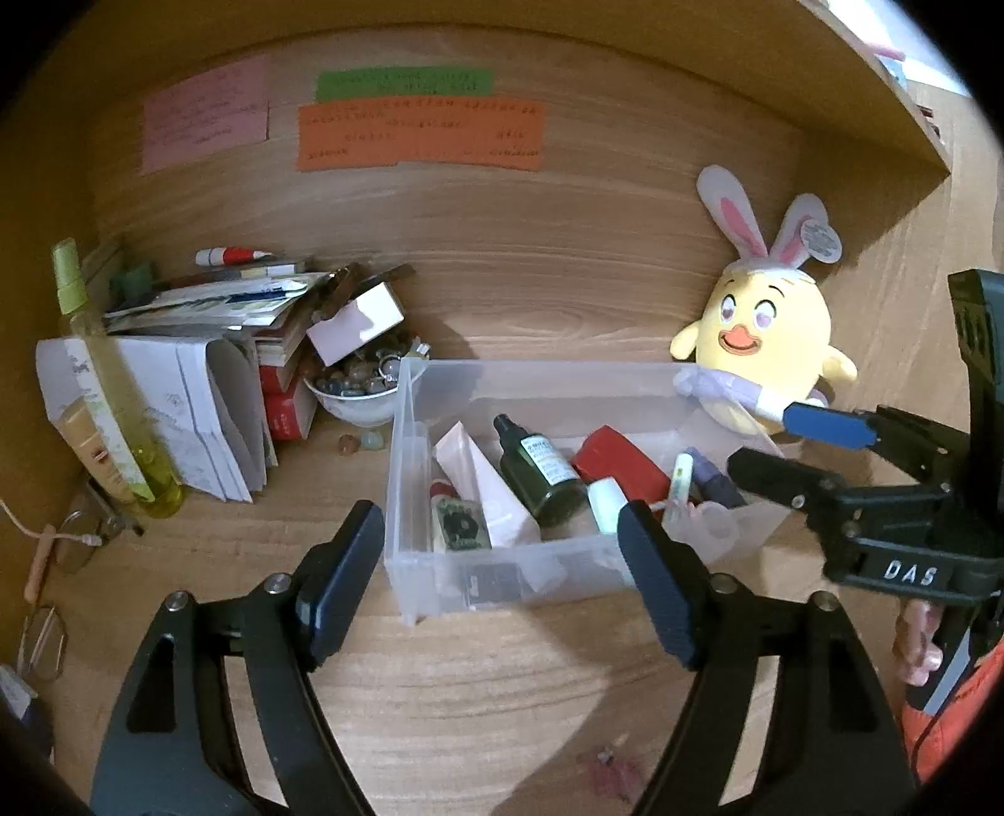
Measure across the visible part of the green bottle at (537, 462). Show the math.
Physical span ≈ 3.9 cm
Edge pixels: (509, 486), (555, 448)
Span in the image = √((555 - 509)² + (486 - 448)²) = 60 px
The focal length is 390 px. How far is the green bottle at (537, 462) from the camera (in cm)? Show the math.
Depth = focal length × physical span / span in the image = 390 × 3.9 / 60 = 25.4 cm
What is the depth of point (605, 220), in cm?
33.0
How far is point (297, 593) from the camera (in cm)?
6.9
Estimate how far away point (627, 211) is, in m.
0.327
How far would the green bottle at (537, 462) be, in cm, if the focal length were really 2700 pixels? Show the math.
Depth = focal length × physical span / span in the image = 2700 × 3.9 / 60 = 175.5 cm
